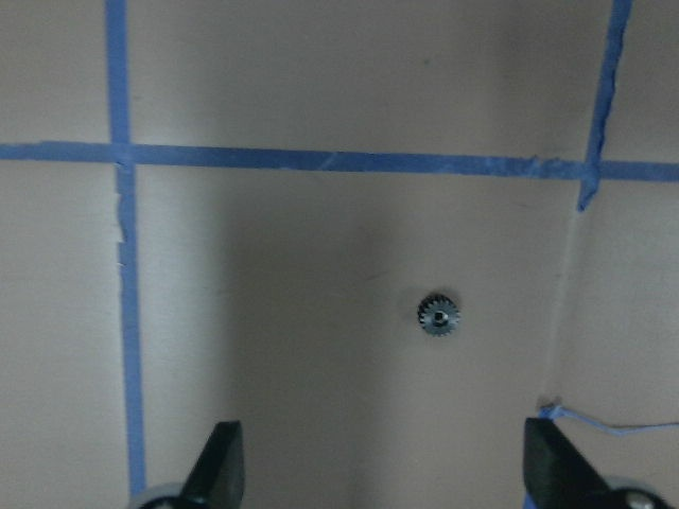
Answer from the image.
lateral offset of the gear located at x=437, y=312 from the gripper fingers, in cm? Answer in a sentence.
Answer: The arm's lateral step to align the jaws with the gear located at x=437, y=312 is 3.8 centimeters right.
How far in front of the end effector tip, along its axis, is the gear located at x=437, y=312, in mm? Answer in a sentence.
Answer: In the gripper's forward direction, the gap from the tips to the gear located at x=437, y=312 measures 100 millimeters.
